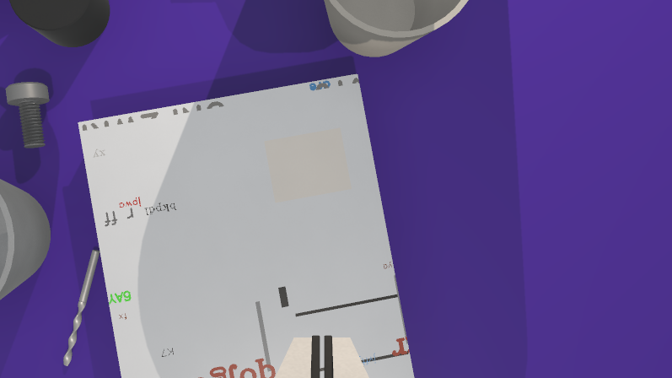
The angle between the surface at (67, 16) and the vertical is 90°.
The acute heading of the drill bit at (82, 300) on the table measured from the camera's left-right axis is 76°.
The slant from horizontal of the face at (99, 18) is 90°.
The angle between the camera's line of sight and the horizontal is 85°.
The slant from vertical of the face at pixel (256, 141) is 90°.
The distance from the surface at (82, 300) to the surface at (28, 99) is 12 cm.
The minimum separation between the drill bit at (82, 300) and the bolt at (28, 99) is 7 cm.
